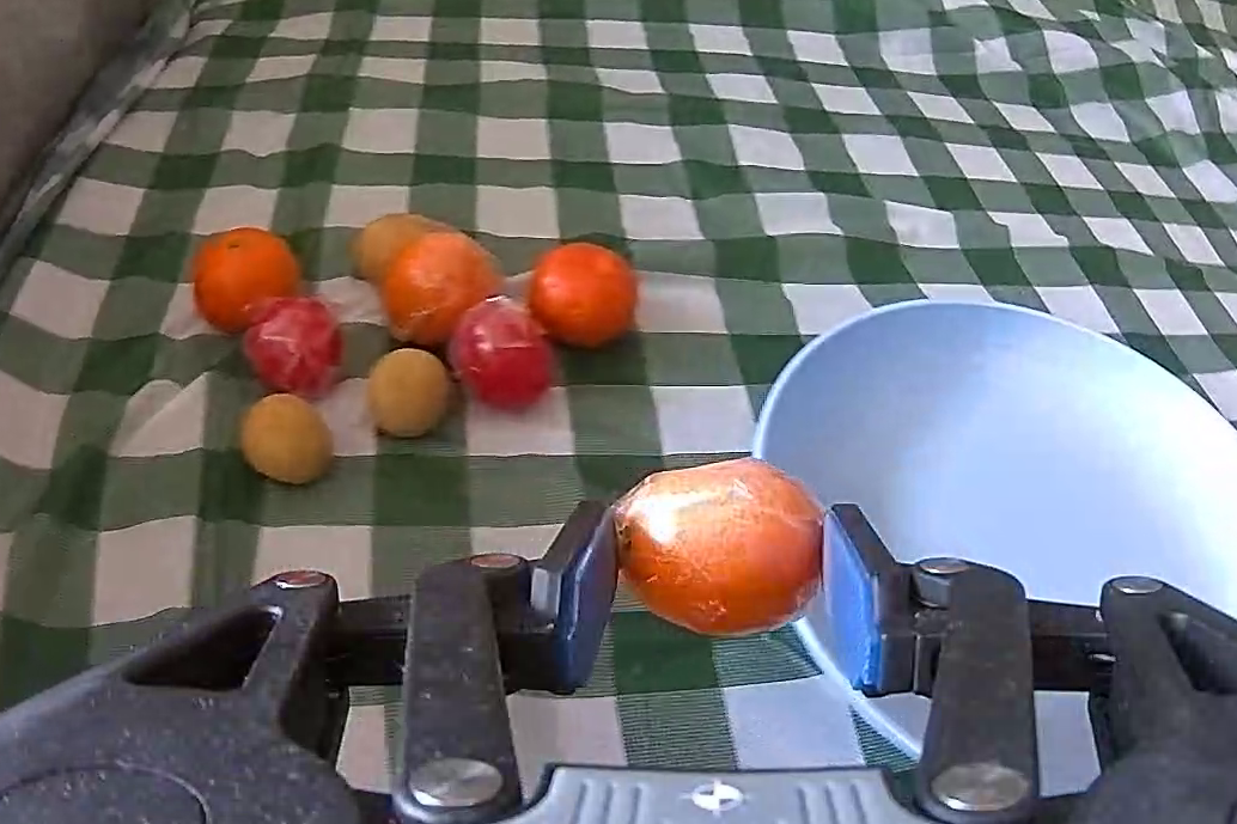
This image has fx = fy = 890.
Query: Quick check: width of the orange fruit at x=578, y=286?
Result: 0.036 m
Query: closer one? the small tan fruit at x=404, y=383 / the light blue plate
Result: the small tan fruit
Query: Estimate the distance from the camera to the orange fruit at x=578, y=286.
Result: 0.294 m
